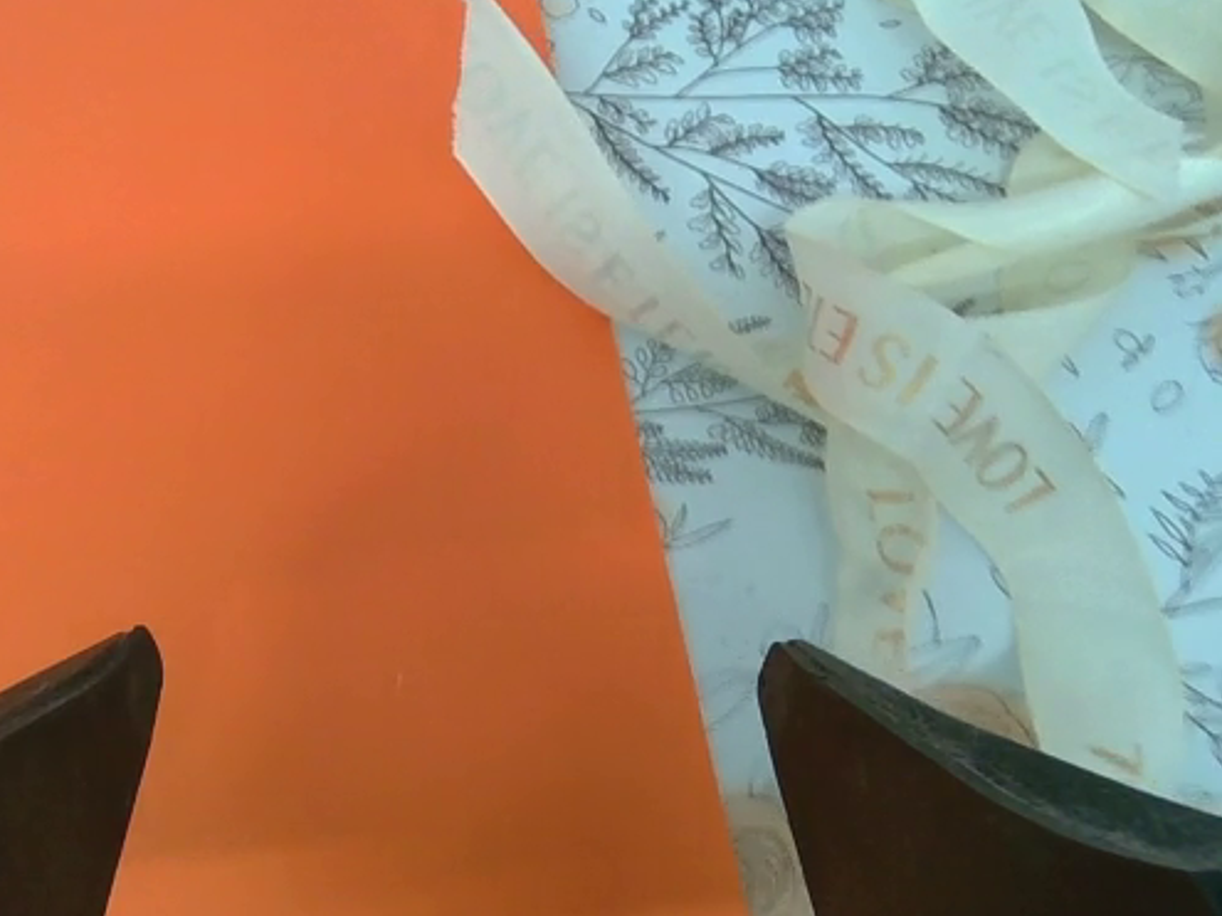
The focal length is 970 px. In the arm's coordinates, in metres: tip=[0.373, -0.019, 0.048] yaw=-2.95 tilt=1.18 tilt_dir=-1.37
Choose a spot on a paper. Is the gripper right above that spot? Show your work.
Paper: pixel (166, 319)
Going straight down, the gripper lands at: (462, 696)
Offset right in the picture ≈ -0.063 m
Offset up in the picture ≈ 0.079 m
Picture right, in the arm's axes = (cos(yaw), sin(yaw)) = (cos(-2.95), sin(-2.95)) = (-0.982, -0.190)
Picture up, in the arm's axes = (-sin(yaw), cos(yaw)) = (0.190, -0.982)
Move = offset right × picture right + offset up × picture up = -0.063 × (-0.982, -0.190) + 0.079 × (0.190, -0.982) = (0.077, -0.066) m
Goal = tip + move = (0.373, -0.019) + (0.077, -0.066) = (0.450, -0.085) m
Length of the move = √(0.077² + (-0.066)²) = 0.101 m
Lined up (within 0.02 m)? 0.101 ≥ 0.02, so no
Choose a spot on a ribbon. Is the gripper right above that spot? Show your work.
Ribbon: pixel (956, 406)
Going straight down, the gripper lands at: (462, 696)
Offset right in the picture ≈ 0.088 m
Offset up in the picture ≈ 0.047 m
Picture right, in the arm's axes = (cos(yaw), sin(yaw)) = (cos(-2.95), sin(-2.95)) = (-0.982, -0.190)
Picture up, in the arm's axes = (-sin(yaw), cos(yaw)) = (0.190, -0.982)
Move = offset right × picture right + offset up × picture up = 0.088 × (-0.982, -0.190) + 0.047 × (0.190, -0.982) = (-0.077, -0.063) m
Goal = tip + move = (0.373, -0.019) + (-0.077, -0.063) = (0.296, -0.082) m
Length of the move = √((-0.077)² + (-0.063)²) = 0.099 m
Lined up (within 0.02 m)? 0.099 ≥ 0.02, so no
